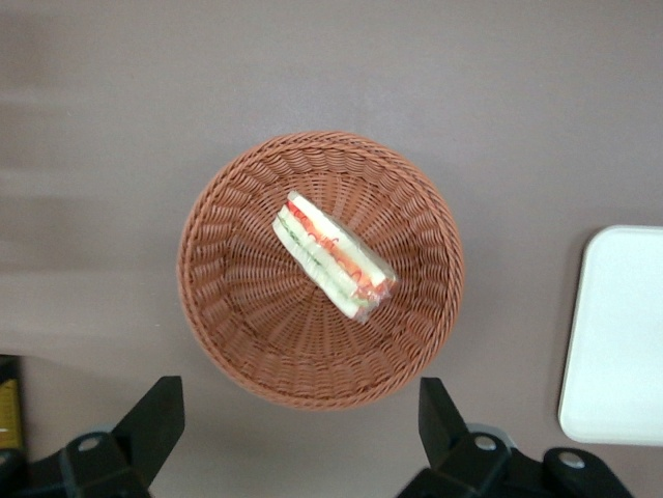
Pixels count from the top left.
Find the left/right offset of the basket at pixel column 228, row 311 relative to the tips of the gripper. A rough figure will do. -> left 11 cm
What's the z-distance of the basket at pixel column 228, row 311 from the camera? A rough figure will do. -> 46 cm
Along the direction of approach, how far does the sandwich at pixel column 334, row 256 lie ahead of the tips? A rough figure will do. -> 20 cm
Would the gripper have to move left or right to meet the sandwich at pixel column 334, row 256? -> right
